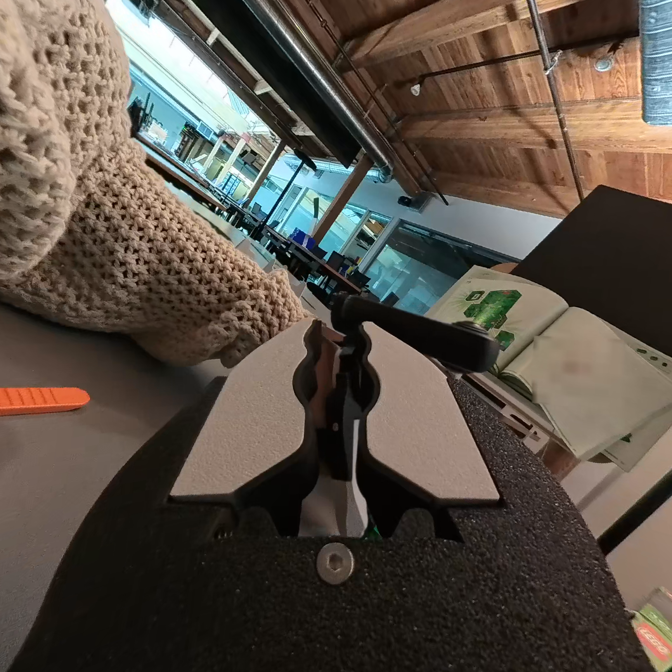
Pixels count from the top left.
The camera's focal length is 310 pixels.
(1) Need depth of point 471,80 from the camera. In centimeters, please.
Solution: around 364.5 centimeters
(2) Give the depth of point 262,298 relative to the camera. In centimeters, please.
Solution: around 24.0 centimeters
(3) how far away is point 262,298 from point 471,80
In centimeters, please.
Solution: around 470.9 centimeters
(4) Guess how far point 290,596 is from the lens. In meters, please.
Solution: around 0.044 meters
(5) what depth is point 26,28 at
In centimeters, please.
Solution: around 13.3 centimeters
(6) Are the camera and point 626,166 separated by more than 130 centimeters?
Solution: yep
